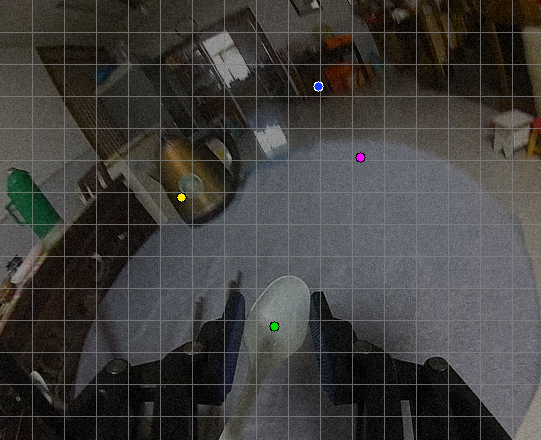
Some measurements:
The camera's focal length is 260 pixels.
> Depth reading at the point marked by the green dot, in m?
0.12 meters.
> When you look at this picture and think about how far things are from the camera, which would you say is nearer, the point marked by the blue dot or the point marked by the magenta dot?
The point marked by the magenta dot.
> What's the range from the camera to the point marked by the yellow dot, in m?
0.57 meters.
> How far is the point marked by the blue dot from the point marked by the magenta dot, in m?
3.84 meters.
